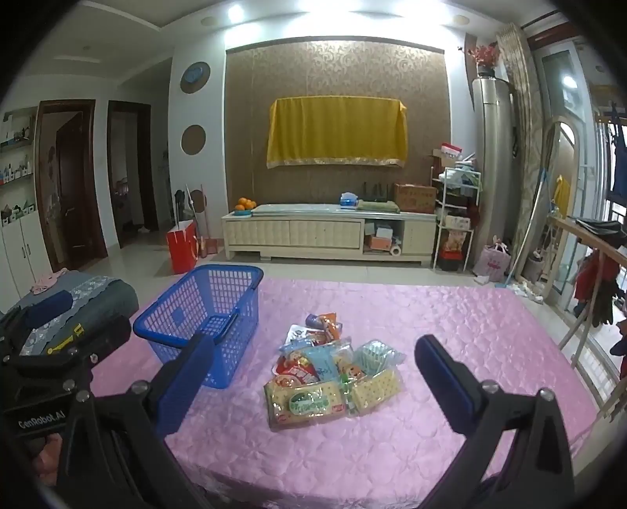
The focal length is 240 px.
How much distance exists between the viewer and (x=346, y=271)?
176.6 centimetres

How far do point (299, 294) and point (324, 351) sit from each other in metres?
0.299

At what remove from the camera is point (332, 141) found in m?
1.772

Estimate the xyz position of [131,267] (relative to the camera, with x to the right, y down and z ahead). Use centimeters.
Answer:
(-181.6, 1.8, 188.4)

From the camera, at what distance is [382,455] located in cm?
24.4

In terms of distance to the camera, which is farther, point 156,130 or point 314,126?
point 156,130

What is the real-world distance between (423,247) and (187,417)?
1.869 metres

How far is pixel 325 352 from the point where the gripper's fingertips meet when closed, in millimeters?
259

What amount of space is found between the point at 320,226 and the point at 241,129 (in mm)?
1180

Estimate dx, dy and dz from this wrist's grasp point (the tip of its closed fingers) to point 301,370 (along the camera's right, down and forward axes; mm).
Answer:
(-21, 136, 239)

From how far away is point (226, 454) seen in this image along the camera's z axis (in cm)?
24.2

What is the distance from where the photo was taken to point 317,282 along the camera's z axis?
713 mm

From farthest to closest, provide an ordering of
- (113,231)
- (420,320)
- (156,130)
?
(156,130)
(113,231)
(420,320)

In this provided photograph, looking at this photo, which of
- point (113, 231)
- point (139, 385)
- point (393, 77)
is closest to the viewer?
point (139, 385)

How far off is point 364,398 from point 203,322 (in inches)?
15.74

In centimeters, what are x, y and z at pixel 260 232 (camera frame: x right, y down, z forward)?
(-42.1, -26.6, 186.8)

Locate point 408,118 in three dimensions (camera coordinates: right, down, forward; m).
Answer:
(0.802, -1.253, 1.648)

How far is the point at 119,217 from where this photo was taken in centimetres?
316.8

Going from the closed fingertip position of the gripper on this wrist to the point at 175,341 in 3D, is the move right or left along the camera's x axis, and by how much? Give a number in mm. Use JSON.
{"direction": "left", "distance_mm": 194}

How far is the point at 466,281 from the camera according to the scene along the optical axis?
157.1 centimetres

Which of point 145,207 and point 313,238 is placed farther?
point 145,207

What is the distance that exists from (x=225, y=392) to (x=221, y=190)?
210.8 centimetres

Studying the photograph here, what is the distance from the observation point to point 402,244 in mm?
1783

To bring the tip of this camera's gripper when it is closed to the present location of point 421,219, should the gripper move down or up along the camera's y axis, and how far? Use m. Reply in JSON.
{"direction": "up", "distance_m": 0.387}

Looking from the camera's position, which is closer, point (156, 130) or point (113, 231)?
point (113, 231)

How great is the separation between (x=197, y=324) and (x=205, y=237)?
6.556ft

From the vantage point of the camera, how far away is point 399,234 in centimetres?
179.9
